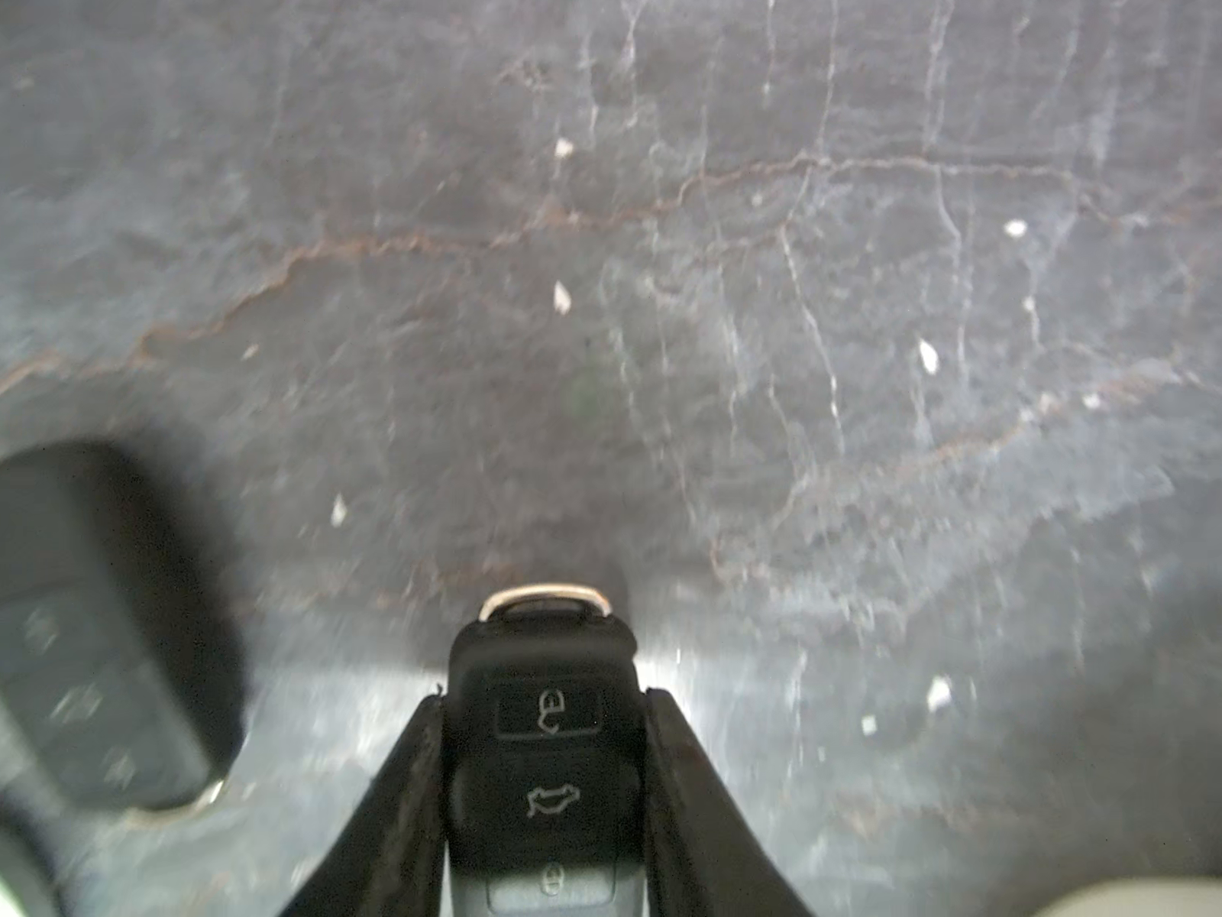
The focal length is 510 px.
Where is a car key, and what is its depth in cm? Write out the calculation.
Position in the image: (101, 647)
Edges: (11, 457), (177, 806)
Size in pixels = √((177 − 11)² + (806 − 457)²) = 386 px
True size ≈ 6.3 cm
Distance = focal length × true size ÷ size in pixels = 510 × 6.3 ÷ 386 = 8.3 cm
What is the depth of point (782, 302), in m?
0.095
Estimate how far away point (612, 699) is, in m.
0.080
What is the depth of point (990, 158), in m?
0.093
